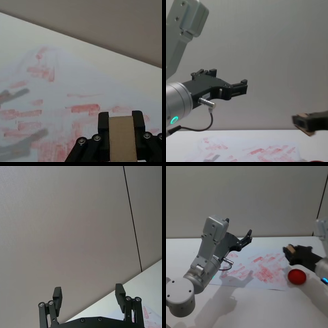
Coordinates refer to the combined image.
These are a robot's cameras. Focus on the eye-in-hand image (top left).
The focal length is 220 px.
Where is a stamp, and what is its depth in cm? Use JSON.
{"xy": [122, 138], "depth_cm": 14.6}
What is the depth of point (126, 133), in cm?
14.9
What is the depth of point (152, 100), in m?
0.336
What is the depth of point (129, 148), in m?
0.141
